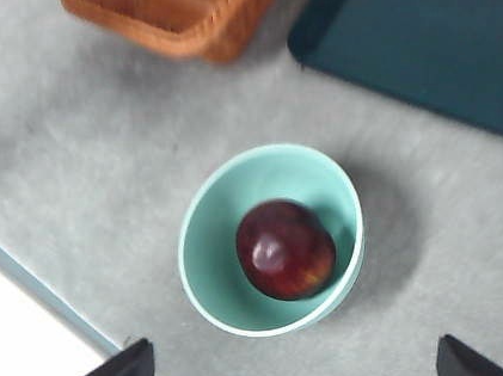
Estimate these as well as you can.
How wide should I open the fingers to get around the plum in meters?
0.054

what is distance of the plum to the camera
[meters]
0.311

In this picture, how far from the camera is the bowl in meters?
0.351

